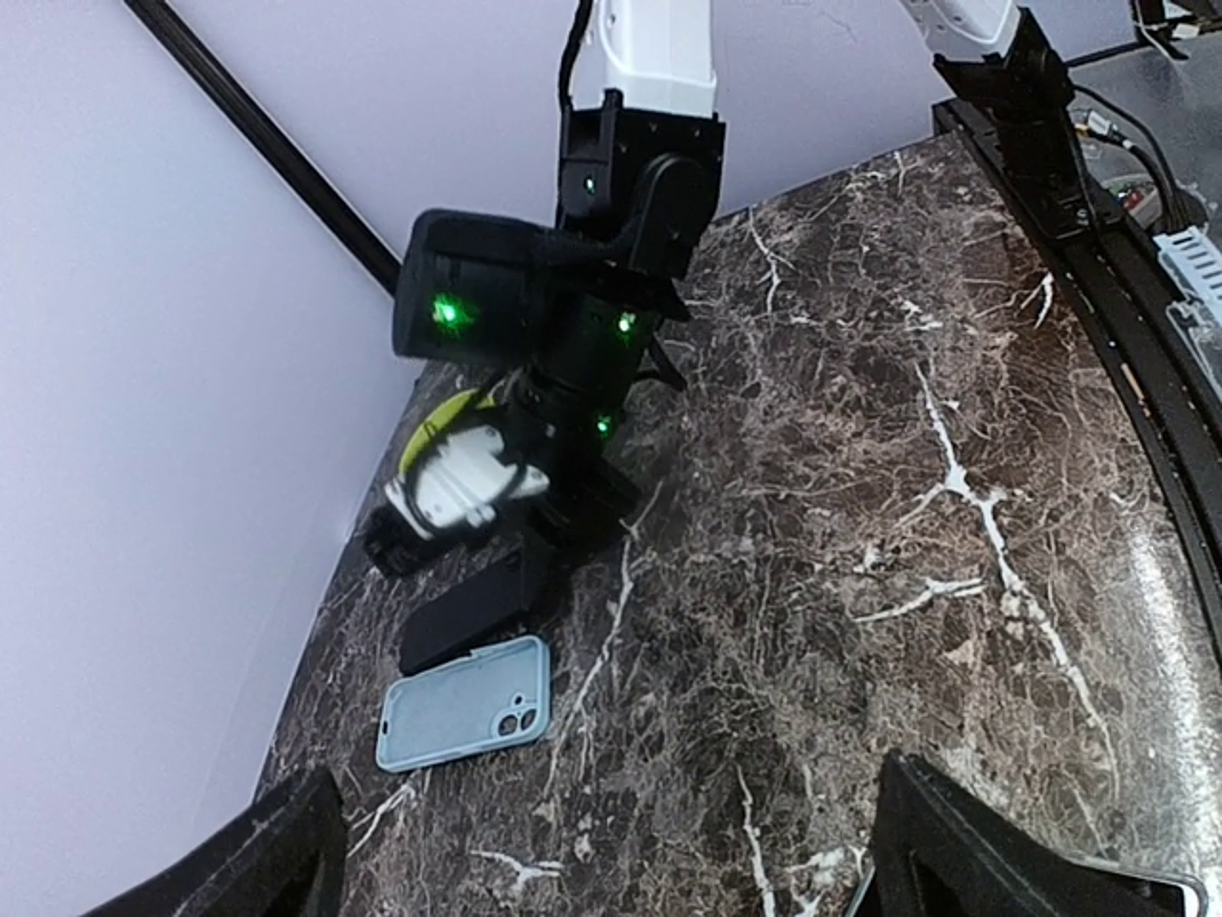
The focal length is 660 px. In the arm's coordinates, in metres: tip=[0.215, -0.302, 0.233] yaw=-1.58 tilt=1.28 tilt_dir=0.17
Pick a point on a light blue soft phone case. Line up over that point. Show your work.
Light blue soft phone case: at (485, 702)
Where the gripper would land: (875, 902)
Offset right in the image: about -0.227 m
Offset up in the image: about 0.164 m
Image right, in the arm's axes = (cos(yaw), sin(yaw)) = (cos(-1.58), sin(-1.58)) = (-0.009, -1.000)
Image up, in the arm's axes = (-sin(yaw), cos(yaw)) = (1.000, -0.009)
Move = offset right * image right + offset up * image up = -0.227 * (-0.009, -1.000) + 0.164 * (1.000, -0.009) = (0.166, 0.226) m
New position = tip + move = (0.215, -0.302) + (0.166, 0.226) = (0.381, -0.076) m
Distance to move = sqrt(0.166^2 + 0.226^2) = 0.280 m
Lined up before moving (within 0.02 m)? 0.280 >= 0.02, so no
